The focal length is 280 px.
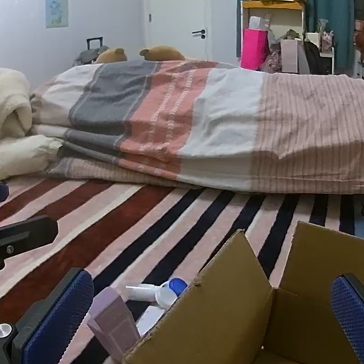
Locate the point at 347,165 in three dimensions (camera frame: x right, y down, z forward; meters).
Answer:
(0.313, -0.034, 0.475)

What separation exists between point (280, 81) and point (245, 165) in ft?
0.929

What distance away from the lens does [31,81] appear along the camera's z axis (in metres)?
2.185

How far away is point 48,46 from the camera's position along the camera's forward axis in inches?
87.76

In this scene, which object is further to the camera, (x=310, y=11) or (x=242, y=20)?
(x=242, y=20)

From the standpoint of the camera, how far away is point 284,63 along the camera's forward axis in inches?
91.57

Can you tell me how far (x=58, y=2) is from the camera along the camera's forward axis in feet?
7.064

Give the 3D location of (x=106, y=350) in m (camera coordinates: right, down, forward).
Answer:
(-0.098, 0.206, 0.298)

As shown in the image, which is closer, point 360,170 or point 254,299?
point 254,299

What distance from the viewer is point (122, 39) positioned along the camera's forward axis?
117.84 inches

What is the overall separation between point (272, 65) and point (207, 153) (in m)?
2.217

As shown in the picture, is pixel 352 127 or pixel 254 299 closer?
pixel 254 299

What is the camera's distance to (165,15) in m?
3.054

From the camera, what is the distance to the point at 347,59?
7.272 ft

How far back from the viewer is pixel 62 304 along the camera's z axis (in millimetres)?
87

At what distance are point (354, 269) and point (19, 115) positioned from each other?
2.917ft

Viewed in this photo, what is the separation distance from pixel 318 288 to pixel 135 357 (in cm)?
17.3
